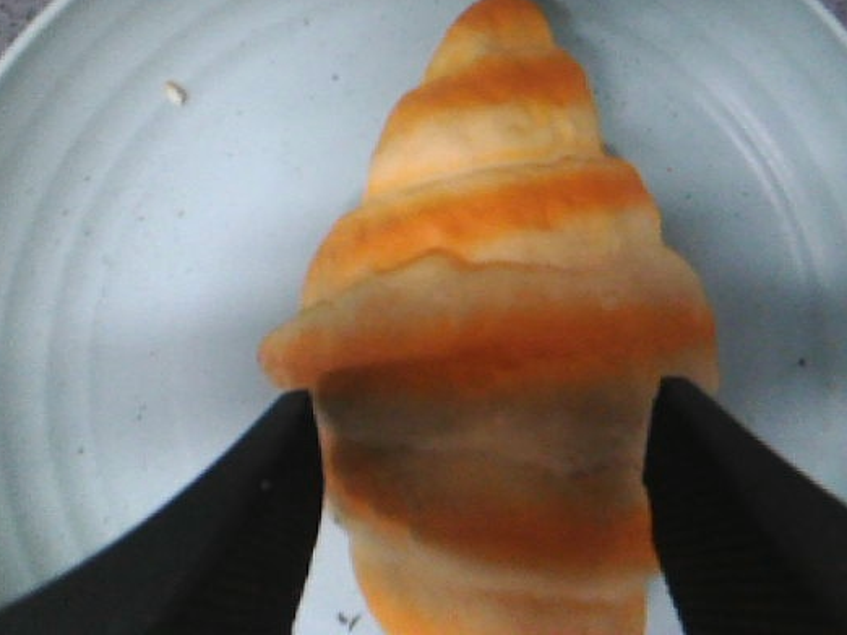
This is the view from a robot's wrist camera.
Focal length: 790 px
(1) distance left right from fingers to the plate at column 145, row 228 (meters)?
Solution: Estimate: 0.07 m to the left.
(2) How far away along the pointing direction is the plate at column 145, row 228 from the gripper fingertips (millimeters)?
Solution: 52 mm forward.
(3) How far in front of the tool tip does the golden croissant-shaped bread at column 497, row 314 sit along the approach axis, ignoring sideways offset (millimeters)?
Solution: Around 14 mm to go.
